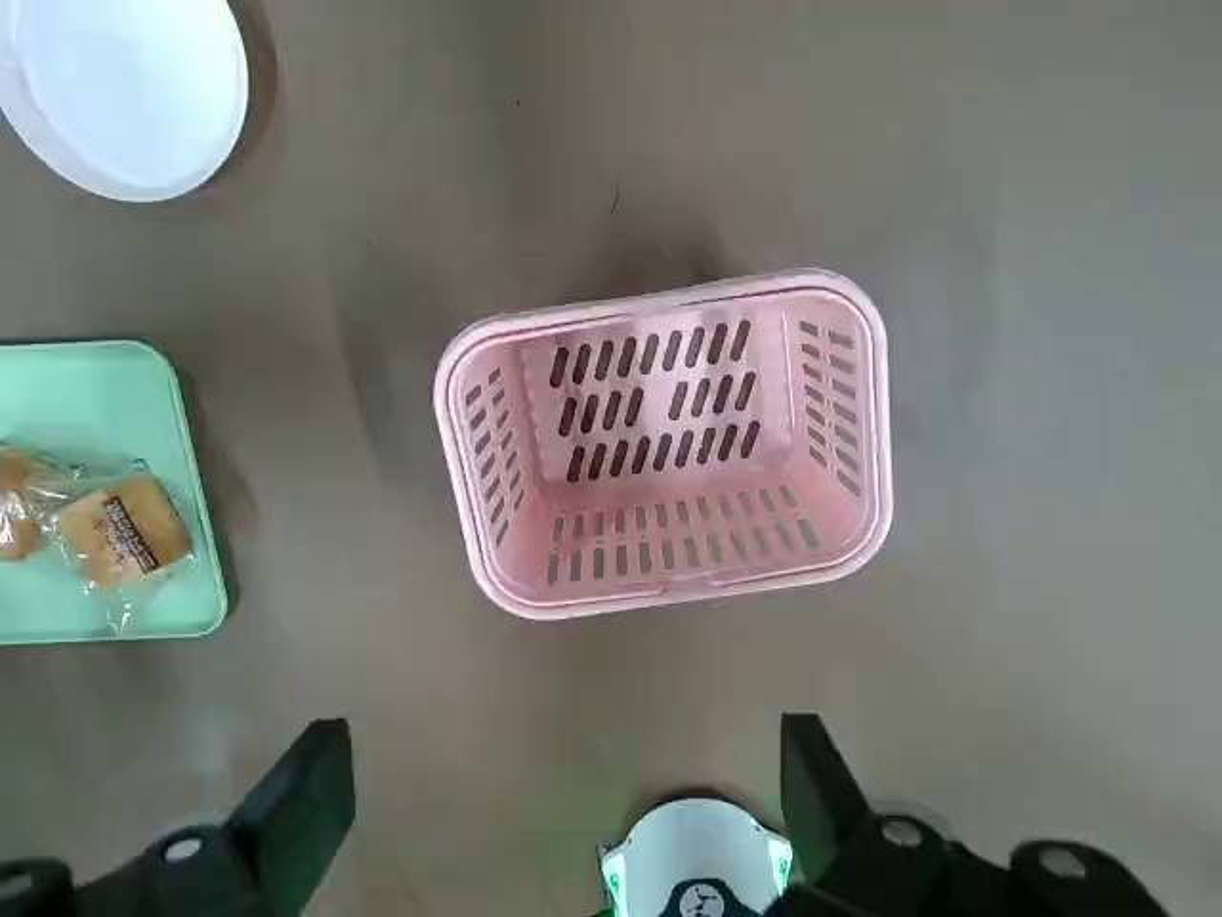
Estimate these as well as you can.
> Does dragging the white plate at [125, 94] leftward take it away from the middle of the image?
yes
> After a horizontal flip of this frame, like a selfie preview, where would the white plate at [125, 94] appear: left or right?
right
